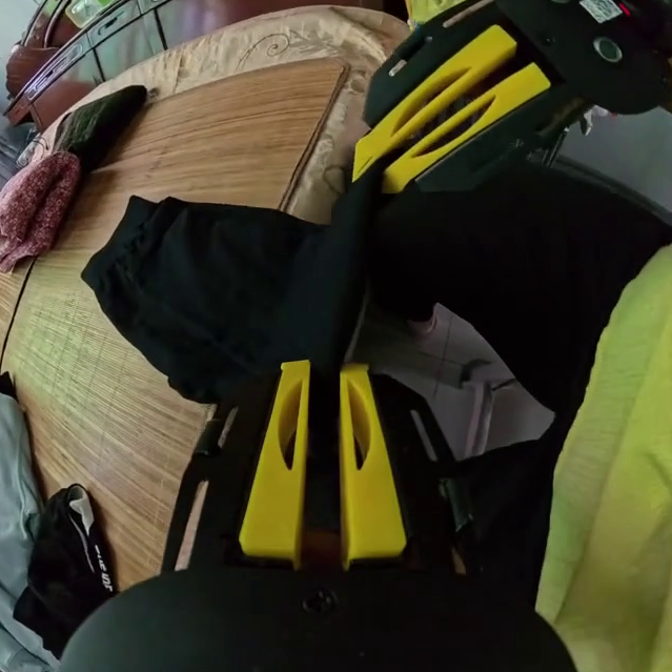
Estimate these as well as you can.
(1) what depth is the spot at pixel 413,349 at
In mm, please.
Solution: 882 mm
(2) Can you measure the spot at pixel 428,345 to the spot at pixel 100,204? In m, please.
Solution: 0.949 m
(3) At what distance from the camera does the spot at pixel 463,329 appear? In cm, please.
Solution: 87.1 cm
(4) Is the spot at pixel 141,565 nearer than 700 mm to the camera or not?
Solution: yes
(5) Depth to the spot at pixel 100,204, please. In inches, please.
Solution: 20.4 in
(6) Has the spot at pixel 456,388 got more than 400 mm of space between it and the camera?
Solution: yes
